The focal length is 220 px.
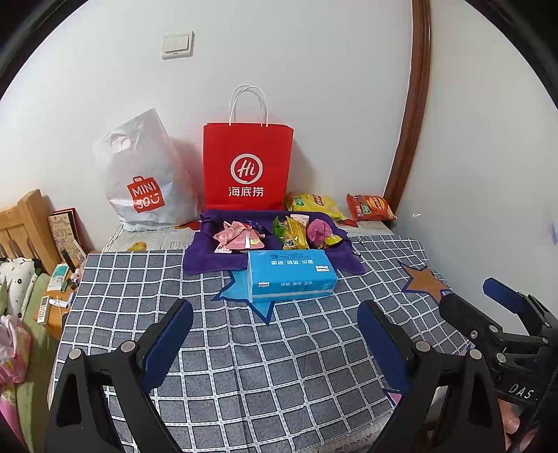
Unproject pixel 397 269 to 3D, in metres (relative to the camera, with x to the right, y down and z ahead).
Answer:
(0.316, 0.071, 0.488)

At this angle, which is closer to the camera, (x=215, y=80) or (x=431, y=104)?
(x=215, y=80)

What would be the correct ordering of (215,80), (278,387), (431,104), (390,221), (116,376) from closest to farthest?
(116,376), (278,387), (215,80), (431,104), (390,221)

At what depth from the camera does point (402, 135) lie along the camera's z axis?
62.8cm

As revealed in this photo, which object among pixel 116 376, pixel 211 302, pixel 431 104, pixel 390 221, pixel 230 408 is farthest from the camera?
pixel 390 221

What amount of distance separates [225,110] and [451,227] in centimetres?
77.3

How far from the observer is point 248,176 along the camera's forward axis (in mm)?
551

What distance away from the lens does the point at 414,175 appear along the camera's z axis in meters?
0.658

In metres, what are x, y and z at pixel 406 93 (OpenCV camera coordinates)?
(0.484, -0.547, 0.535)

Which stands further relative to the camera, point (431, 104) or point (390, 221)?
point (390, 221)

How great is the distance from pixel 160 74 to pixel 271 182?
1.538ft

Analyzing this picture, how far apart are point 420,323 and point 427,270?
0.226 metres

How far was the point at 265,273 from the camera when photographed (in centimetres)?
36.3

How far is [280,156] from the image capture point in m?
0.528

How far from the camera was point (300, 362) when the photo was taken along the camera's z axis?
0.916 feet

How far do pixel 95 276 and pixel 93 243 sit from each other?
18.71 inches

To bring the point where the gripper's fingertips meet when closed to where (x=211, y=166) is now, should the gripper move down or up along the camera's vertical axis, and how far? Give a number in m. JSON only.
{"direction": "up", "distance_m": 0.228}

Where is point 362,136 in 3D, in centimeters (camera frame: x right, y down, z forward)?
(30.5, -36.5, 63.4)

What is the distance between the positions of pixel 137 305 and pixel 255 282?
0.743 feet

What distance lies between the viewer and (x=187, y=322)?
0.098 metres

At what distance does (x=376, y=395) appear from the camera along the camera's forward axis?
23.6 centimetres

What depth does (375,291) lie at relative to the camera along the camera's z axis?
16.57 inches

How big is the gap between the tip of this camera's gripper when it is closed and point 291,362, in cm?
20.5

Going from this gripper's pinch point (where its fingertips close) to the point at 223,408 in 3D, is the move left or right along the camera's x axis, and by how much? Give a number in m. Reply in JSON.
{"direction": "left", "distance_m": 0.066}

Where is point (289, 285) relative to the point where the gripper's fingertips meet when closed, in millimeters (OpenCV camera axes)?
(26, 40, 232)

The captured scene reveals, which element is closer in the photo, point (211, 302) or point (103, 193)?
point (211, 302)

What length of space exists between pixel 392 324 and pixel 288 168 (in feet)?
1.721
